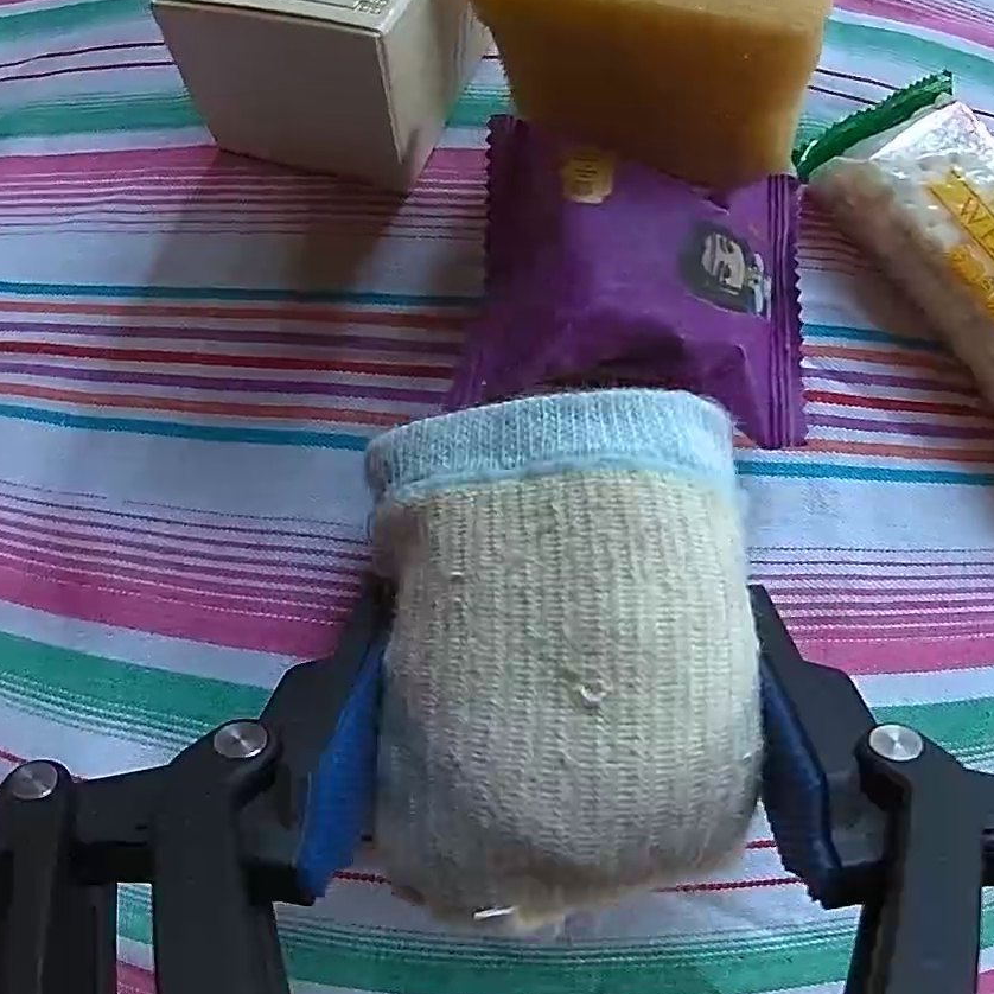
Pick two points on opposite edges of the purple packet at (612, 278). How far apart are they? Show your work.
True span: about 5.7 cm
Edge pixels: (485, 263), (797, 300)
Apparent span = sqrt((797 - 485)^2 + (300 - 263)^2) = 314 px
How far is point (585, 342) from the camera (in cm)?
11.3
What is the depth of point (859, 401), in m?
0.141
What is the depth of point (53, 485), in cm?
12.2
